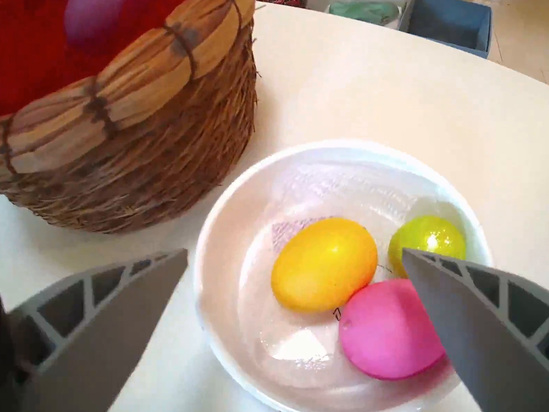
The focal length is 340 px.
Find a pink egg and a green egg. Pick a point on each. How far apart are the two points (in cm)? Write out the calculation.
Pink egg: pixel (380, 334), depth ≈ 13.1 cm
Green egg: pixel (426, 238), depth ≈ 15.8 cm
Gap in the image plane ≈ 4.3 cm
Depth gap = 15.8 - 13.1 = 2.7 cm
Straight-line distance = √(gap in the image plane² + depth gap²) = √(4.3² + 2.7²) = 5.1 cm
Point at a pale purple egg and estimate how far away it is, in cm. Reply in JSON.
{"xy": [108, 2], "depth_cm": 16.1}
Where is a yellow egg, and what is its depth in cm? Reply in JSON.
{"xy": [322, 272], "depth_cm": 15.2}
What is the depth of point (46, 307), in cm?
6.1
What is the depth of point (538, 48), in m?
1.686
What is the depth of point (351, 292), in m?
0.151
